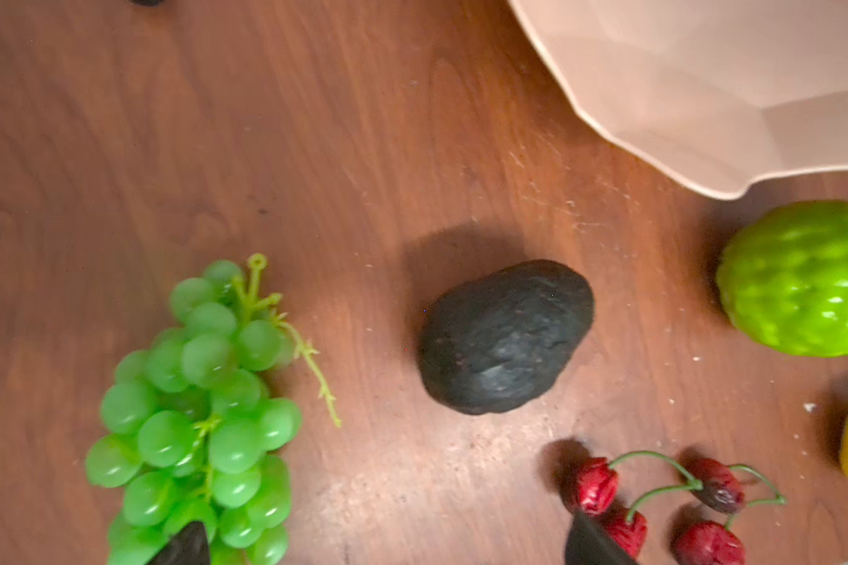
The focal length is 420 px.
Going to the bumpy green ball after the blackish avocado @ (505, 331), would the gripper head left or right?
Right

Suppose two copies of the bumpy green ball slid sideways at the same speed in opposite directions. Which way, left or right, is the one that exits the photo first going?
Right

